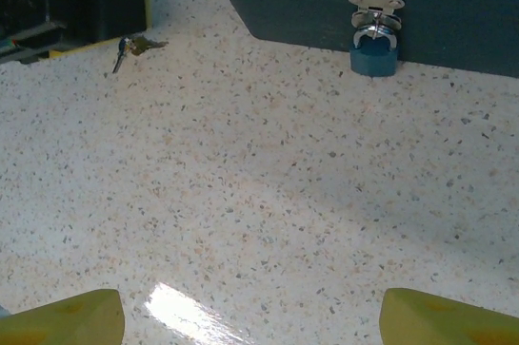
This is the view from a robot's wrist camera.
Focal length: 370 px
<question>Suppose the padlock at 374,56 gets carried past the key at 141,46 to its far side. Would it go left or right across the image?</question>
<answer>left</answer>
<question>To slide the key at 141,46 to the nearest side edge of the photo, which way should it move, right or left?</question>
<answer>left</answer>
